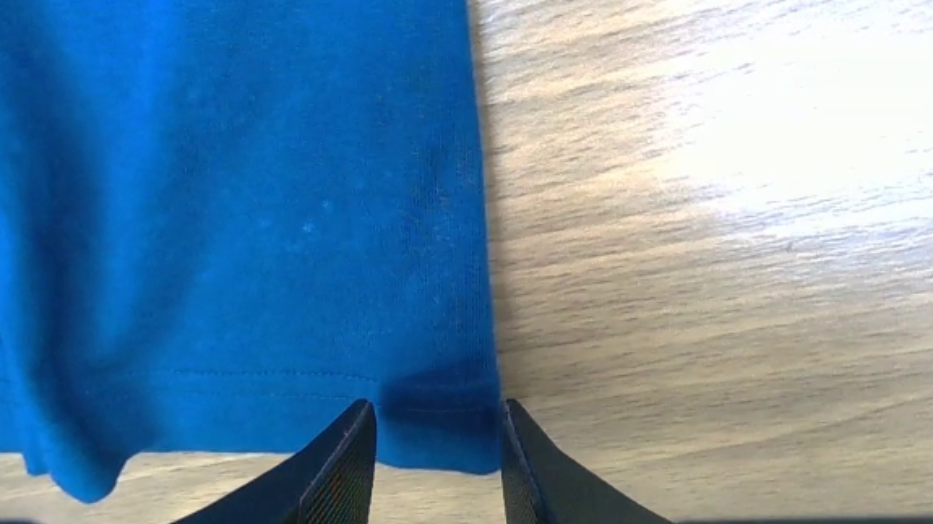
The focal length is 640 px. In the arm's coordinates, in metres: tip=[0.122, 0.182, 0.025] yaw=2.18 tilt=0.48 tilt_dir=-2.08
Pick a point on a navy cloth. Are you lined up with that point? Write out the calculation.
Navy cloth: pixel (213, 208)
Where the gripper would land: (440, 403)
Gap right in the picture ≈ -0.051 m
Gap up in the picture ≈ 0.045 m
Picture right, in the arm's axes = (cos(yaw), sin(yaw)) = (cos(2.18), sin(2.18)) = (-0.572, 0.820)
Picture up, in the arm's axes = (-sin(yaw), cos(yaw)) = (-0.820, -0.572)
Move = gap right * picture right + gap up * picture up = -0.051 * (-0.572, 0.820) + 0.045 * (-0.820, -0.572) = (-0.008, -0.068) m
New position = tip + move = (0.122, 0.182) + (-0.008, -0.068) = (0.114, 0.114) m
Length of the move = sqrt((-0.008)^2 + (-0.068)^2) = 0.068 m
Lined up (within 0.02 m)? 0.068 >= 0.02, so no
